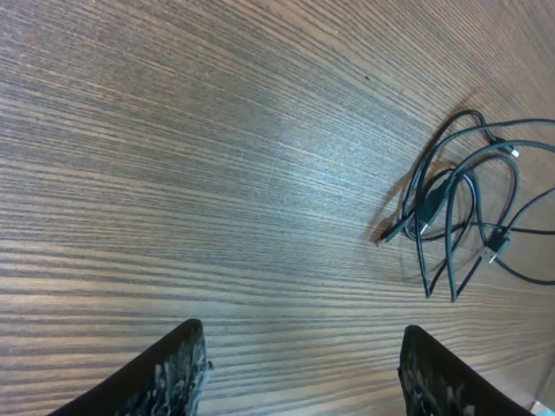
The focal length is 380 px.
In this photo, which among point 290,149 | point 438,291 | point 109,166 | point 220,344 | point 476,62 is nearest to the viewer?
point 109,166

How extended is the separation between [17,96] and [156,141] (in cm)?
5.0

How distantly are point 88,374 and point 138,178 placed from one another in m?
0.104

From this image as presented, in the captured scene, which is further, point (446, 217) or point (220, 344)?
point (446, 217)

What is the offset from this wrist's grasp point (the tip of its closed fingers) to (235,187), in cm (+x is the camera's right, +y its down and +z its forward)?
(-2.8, -4.4, 10.2)

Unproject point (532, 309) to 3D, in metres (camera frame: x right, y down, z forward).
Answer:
(0.399, 0.159, 0.551)

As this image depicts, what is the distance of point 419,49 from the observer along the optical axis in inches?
9.02

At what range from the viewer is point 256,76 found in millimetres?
180

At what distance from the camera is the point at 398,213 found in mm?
277

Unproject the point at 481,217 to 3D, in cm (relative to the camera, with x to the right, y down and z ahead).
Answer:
(20.0, 1.0, 35.1)

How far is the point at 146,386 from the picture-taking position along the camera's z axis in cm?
6.4

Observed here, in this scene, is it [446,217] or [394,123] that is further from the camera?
[446,217]

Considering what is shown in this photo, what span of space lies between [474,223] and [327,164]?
207 mm

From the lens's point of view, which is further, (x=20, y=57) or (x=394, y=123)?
(x=394, y=123)

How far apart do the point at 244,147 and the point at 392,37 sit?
11.1cm

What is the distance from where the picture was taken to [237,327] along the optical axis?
0.765 ft

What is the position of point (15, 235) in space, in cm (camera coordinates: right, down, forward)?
(-10.1, 1.1, 15.3)

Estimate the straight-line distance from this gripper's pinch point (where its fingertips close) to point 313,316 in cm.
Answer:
18.1

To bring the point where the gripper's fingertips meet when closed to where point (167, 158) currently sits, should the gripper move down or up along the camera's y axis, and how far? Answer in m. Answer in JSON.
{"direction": "up", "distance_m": 0.056}

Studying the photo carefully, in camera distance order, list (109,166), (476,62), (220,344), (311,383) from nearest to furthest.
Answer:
(109,166), (220,344), (476,62), (311,383)

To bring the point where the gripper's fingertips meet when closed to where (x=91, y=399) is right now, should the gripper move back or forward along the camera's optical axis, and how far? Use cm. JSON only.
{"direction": "back", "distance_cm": 3.6}

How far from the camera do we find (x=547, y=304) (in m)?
0.589

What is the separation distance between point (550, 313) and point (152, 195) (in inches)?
28.50

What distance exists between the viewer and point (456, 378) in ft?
0.206

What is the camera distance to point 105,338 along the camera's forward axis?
190 millimetres

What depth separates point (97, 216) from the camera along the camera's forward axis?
0.167m

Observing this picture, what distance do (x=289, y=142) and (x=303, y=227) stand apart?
5.6 centimetres
